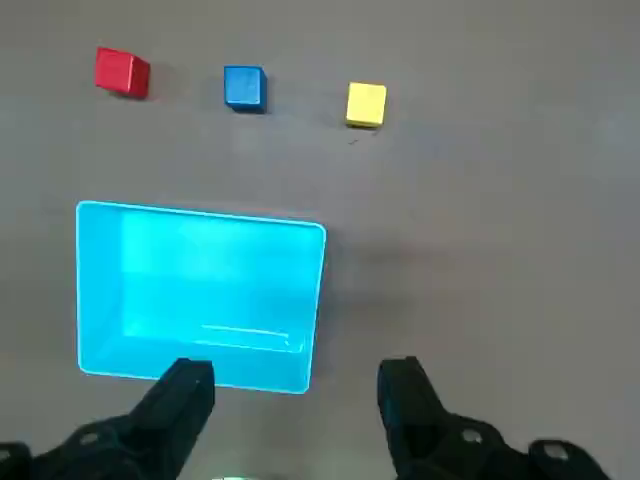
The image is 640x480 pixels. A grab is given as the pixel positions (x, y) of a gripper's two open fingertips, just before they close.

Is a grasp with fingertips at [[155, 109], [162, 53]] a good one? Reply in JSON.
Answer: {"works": false, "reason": "misses"}

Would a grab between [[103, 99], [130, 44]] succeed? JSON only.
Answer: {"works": true}

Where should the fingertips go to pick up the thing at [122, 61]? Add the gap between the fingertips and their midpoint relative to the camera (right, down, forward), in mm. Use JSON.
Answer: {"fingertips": [[106, 95], [148, 56]], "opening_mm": 82, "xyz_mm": [-273, -234, 533]}

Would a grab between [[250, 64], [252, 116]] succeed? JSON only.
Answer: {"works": true}

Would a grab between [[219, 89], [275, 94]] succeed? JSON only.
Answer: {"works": true}

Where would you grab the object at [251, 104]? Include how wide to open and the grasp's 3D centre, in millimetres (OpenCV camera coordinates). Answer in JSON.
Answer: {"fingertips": [[222, 91], [273, 91]], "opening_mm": 71, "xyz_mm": [-105, -213, 538]}

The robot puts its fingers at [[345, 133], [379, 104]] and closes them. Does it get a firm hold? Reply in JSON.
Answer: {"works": false, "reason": "finger_hits_object"}

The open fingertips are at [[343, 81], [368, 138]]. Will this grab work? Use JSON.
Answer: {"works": true}

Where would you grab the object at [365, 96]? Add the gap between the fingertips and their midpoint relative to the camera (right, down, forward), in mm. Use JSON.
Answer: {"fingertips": [[339, 105], [387, 110]], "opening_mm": 69, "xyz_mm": [57, -192, 542]}

